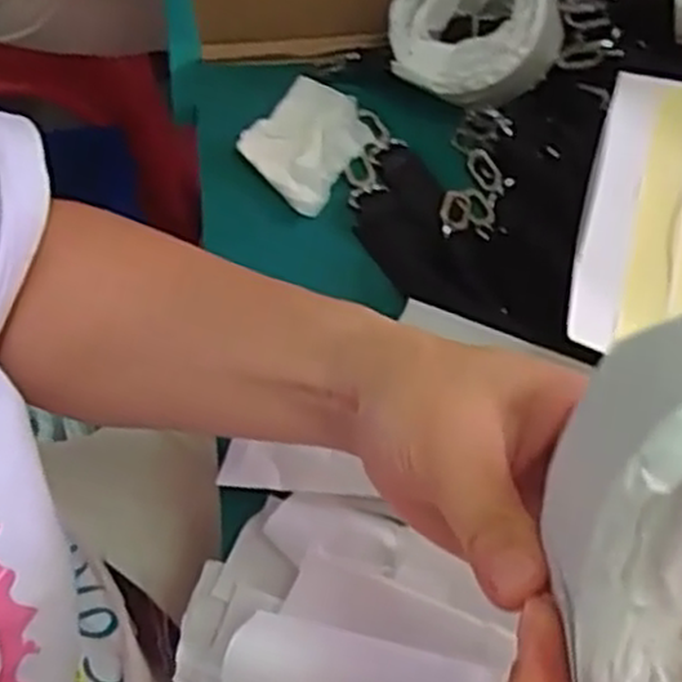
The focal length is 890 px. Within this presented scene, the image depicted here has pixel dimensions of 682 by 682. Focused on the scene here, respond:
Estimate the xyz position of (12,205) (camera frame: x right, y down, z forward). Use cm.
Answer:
(-12.4, -5.1, 34.4)

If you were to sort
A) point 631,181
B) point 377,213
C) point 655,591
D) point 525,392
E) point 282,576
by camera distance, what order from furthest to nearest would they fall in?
point 377,213
point 631,181
point 282,576
point 525,392
point 655,591

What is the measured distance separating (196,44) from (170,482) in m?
0.288

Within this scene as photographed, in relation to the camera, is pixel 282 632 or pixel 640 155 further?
pixel 640 155

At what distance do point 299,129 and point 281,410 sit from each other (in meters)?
0.264

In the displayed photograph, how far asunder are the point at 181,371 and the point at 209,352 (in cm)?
1.8

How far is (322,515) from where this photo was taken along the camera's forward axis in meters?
0.401

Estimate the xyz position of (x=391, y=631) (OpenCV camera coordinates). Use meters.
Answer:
(0.020, 0.114, 0.353)

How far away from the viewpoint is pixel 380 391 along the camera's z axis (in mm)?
280

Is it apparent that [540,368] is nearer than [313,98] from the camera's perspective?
Yes

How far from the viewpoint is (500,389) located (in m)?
0.257

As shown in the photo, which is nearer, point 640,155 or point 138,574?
point 640,155

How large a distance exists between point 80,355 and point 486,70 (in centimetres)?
28.2

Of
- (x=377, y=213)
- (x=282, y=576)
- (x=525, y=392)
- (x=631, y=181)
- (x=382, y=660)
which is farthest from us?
(x=377, y=213)

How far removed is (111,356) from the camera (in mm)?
358

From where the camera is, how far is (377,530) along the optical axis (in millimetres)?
394

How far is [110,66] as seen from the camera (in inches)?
37.59

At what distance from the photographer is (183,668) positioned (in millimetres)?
413

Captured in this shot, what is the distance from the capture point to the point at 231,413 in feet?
1.116

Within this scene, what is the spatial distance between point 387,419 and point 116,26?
27.20 inches

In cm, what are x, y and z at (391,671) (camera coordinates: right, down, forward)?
(1.9, 12.5, 33.9)

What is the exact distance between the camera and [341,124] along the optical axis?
543 millimetres

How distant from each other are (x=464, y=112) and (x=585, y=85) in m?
0.074
